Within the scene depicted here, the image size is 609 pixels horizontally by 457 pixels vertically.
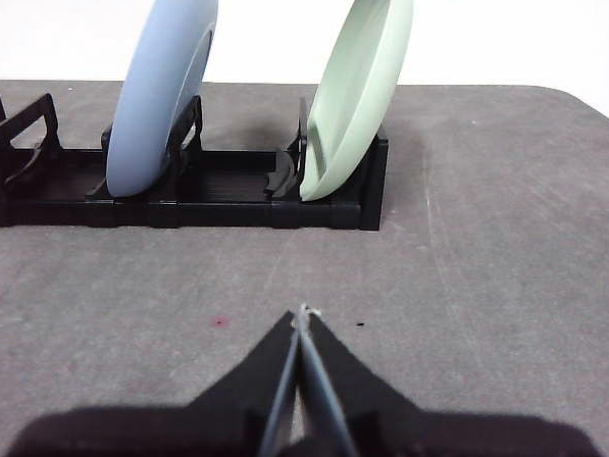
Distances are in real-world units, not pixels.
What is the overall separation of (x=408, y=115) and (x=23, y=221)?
0.46 m

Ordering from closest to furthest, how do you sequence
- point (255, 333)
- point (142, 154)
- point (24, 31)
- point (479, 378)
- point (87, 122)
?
point (479, 378) < point (255, 333) < point (142, 154) < point (87, 122) < point (24, 31)

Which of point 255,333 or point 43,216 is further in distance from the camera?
point 43,216

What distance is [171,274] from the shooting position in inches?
12.96

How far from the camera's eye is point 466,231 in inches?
15.03

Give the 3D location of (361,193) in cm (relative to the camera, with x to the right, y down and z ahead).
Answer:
(4.7, -2.9, 37.8)

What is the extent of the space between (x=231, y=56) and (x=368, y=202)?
1.446 ft

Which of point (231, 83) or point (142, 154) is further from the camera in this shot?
point (231, 83)

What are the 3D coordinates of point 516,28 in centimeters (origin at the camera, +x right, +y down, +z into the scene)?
(31.3, -29.6, 68.3)

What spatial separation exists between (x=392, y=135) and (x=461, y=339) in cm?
32.8

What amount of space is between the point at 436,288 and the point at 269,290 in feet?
0.38

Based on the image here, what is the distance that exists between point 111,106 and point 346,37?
0.35 meters

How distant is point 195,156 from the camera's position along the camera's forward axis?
1.480 ft

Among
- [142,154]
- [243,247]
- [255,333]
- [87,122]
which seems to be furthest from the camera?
[87,122]

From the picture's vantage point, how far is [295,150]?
452 millimetres

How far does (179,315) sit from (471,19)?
2.029 feet

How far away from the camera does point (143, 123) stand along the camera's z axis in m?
0.30

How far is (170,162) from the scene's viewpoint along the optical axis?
0.37 metres

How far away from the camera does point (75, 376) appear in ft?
0.83

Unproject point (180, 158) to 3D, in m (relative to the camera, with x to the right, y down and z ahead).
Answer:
(-0.105, -0.059, 0.391)

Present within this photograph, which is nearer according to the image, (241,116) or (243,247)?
(243,247)

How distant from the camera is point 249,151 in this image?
1.515 ft

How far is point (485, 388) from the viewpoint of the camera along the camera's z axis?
0.25 metres
